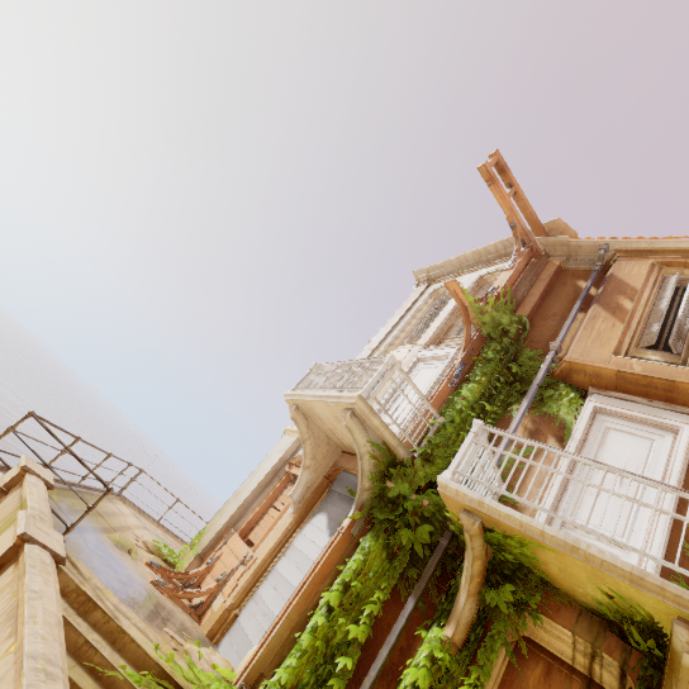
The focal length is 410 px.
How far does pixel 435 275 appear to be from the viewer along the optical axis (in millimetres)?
16014

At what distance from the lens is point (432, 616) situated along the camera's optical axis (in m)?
6.41

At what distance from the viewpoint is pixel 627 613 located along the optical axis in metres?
4.63

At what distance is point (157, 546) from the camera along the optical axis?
1094 cm

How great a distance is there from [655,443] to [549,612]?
3.34m

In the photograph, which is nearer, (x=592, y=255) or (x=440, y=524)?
(x=440, y=524)

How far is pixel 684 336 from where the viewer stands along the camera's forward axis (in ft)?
25.4

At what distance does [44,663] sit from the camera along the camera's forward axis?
2770 millimetres

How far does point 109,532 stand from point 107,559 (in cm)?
186

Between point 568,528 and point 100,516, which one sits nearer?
point 568,528

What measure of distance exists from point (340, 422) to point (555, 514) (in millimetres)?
4809

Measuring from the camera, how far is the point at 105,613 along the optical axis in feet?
19.2

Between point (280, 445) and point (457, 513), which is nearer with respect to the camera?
point (457, 513)

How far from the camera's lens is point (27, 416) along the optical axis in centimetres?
716

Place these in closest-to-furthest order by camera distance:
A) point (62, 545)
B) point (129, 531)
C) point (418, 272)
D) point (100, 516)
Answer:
point (62, 545) < point (100, 516) < point (129, 531) < point (418, 272)

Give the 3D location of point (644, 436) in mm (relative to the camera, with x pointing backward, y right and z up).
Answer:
(-6850, 5158, -1564)

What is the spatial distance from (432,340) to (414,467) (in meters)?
5.19

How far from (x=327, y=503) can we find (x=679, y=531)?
647 cm

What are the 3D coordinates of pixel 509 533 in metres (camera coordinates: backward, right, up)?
(-5.14, 2.09, -2.37)

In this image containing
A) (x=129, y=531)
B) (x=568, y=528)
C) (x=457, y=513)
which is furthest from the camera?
(x=129, y=531)

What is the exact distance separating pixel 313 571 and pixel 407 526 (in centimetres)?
183

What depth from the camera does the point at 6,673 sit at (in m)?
2.77

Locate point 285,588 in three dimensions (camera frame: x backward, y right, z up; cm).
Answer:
(-824, -113, -477)
